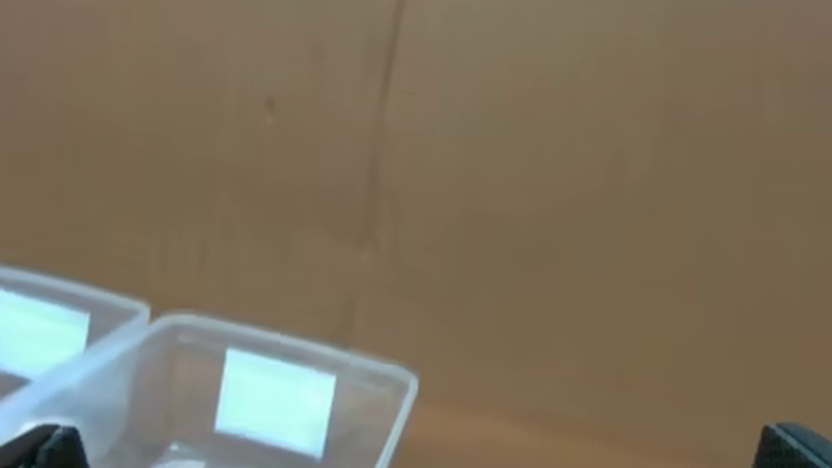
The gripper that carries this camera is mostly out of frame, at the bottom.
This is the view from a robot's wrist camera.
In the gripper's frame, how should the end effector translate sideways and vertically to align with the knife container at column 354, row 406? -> 4.1 cm left, 25.6 cm down
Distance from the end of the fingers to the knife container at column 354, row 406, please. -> 39.8 cm
